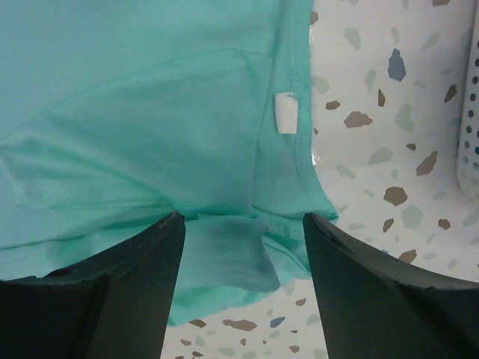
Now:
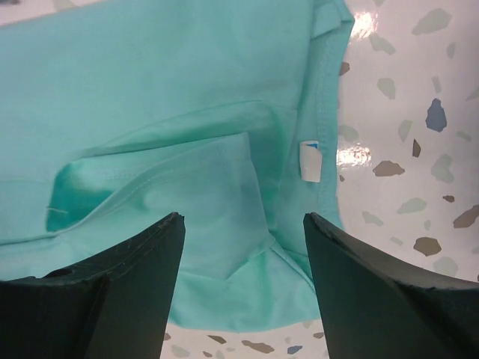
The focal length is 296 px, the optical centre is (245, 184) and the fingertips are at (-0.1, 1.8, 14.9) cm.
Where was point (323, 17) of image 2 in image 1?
out of view
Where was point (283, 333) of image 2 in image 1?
[265, 306]
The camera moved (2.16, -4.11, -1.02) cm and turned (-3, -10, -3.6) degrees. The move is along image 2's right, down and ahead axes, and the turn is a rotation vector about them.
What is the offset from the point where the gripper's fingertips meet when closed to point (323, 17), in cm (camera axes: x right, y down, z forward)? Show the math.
In image 1: out of view, so can't triangulate
Estimated depth ≈ 16.7 cm
Right of the camera = (x − centre x) × depth / focal length = (323 − 245) × 16.7 / 296 = 4.4 cm
Down from the camera = (y − centre y) × depth / focal length = (17 − 184) × 16.7 / 296 = -9.4 cm
Offset = (right, down, depth) − fingertips = (4.4, -9.4, 16.7) − (-0.1, 1.8, 14.9) = (4.5, -11.2, 1.8) cm
Would closing now pinch that exact spot? no
